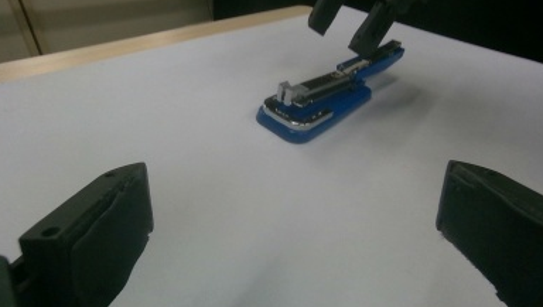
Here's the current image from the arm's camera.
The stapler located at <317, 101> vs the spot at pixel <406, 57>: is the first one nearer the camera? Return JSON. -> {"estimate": true}
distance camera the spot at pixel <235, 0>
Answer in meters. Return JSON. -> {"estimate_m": 1.54}
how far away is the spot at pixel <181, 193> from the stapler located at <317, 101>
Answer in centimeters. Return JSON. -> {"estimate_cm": 15}
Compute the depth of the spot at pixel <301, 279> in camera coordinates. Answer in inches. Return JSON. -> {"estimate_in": 7}
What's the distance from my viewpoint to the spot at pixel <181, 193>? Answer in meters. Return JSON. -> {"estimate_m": 0.20}
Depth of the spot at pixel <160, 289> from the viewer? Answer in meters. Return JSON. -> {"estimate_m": 0.15}
